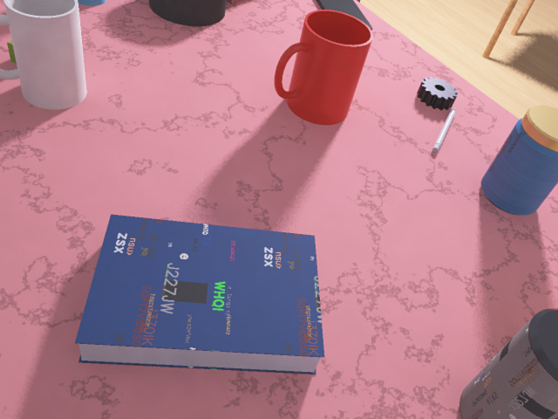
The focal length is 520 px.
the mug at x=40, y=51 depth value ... 55 cm
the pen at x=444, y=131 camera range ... 70 cm
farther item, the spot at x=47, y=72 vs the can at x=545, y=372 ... The spot at x=47, y=72
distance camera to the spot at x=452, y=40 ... 235 cm
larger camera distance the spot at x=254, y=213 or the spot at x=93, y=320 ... The spot at x=254, y=213
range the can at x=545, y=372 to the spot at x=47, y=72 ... 54 cm
